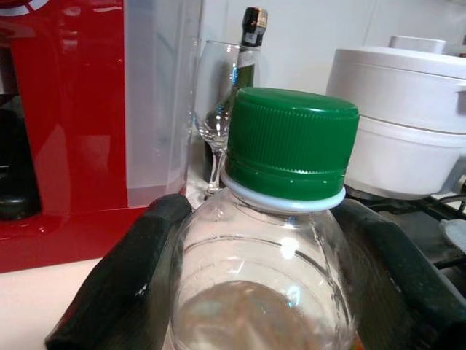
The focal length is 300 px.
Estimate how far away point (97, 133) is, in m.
0.202
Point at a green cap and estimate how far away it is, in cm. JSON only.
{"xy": [291, 142], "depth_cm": 5.9}
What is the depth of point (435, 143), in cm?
32.6
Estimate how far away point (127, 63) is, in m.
0.191
